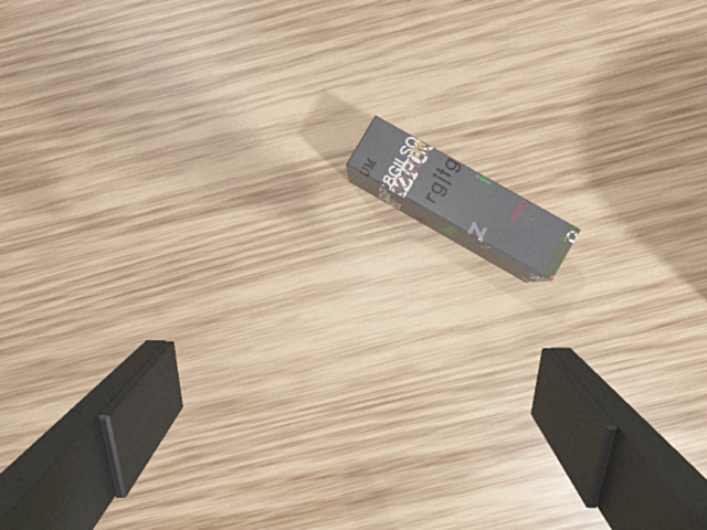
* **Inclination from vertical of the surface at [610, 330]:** 90 deg
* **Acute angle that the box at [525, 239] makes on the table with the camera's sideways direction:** 30 deg
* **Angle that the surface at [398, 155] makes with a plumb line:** 90 deg
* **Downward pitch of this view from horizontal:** 86 deg
